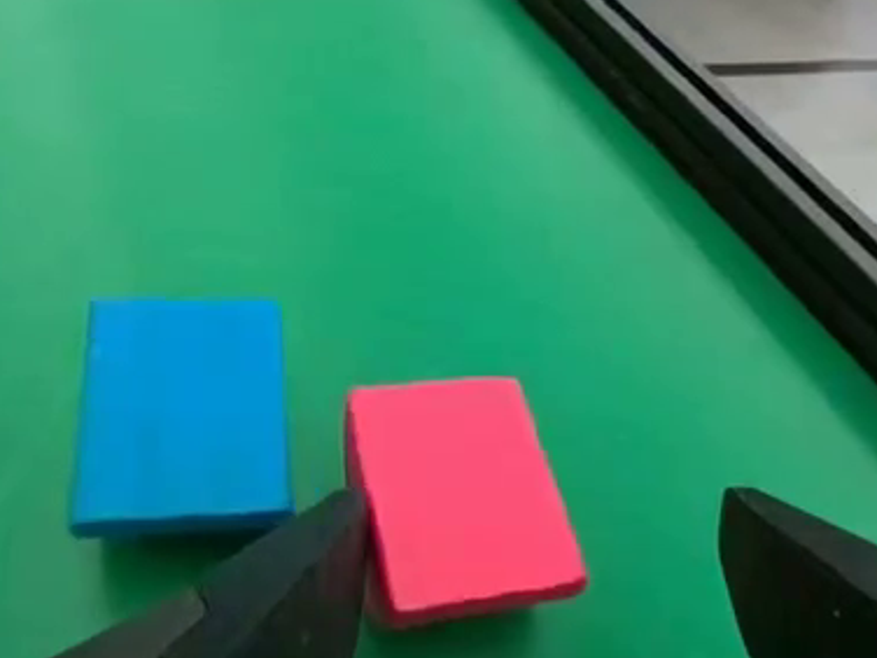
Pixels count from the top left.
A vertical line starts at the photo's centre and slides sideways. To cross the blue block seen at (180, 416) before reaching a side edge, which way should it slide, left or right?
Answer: left
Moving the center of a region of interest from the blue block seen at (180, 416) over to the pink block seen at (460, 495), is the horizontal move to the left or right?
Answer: right
